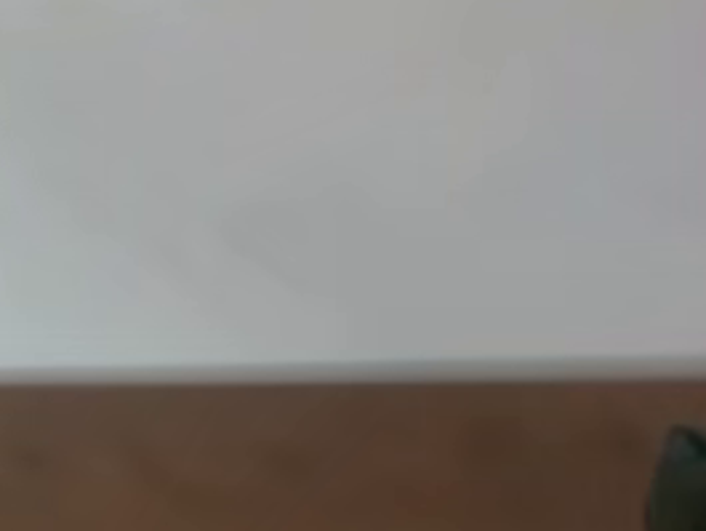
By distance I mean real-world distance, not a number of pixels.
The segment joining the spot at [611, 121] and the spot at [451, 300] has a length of 166mm.
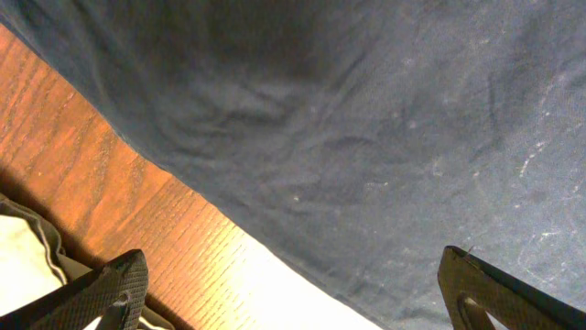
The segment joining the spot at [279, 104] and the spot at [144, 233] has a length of 124mm.
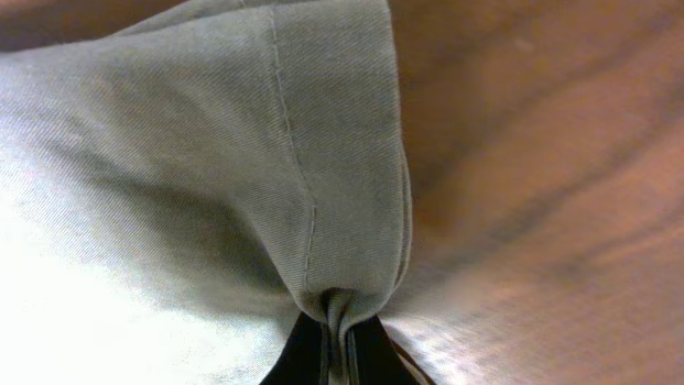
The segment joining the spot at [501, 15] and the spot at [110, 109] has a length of 93mm.
